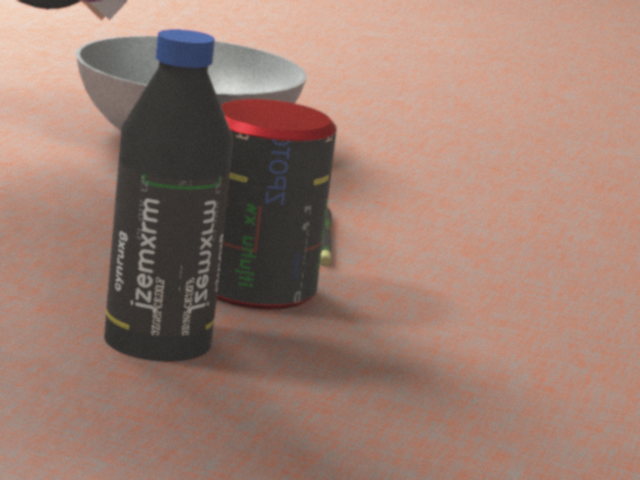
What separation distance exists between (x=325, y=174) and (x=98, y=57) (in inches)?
15.76

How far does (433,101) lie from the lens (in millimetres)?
1566

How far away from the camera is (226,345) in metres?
0.979

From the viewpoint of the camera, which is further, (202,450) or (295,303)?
(295,303)

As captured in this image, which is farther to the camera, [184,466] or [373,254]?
[373,254]

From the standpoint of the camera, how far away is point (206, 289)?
947mm

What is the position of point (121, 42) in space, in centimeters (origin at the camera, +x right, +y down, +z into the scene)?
(-15.7, -15.6, 139.3)

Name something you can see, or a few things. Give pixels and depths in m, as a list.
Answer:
- pencil (327, 240): 1.148 m

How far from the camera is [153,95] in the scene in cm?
91.7

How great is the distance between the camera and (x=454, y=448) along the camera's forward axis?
887mm

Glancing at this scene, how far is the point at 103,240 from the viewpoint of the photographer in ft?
3.672

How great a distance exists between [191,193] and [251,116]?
0.116 meters

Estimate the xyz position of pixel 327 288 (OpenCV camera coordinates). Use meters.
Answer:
(0.005, 0.030, 1.084)

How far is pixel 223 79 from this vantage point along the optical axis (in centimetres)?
141.5

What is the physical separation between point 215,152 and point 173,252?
0.057 meters

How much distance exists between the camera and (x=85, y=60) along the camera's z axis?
1.348 m

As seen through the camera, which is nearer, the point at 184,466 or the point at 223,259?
the point at 184,466

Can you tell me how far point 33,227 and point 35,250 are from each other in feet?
0.141
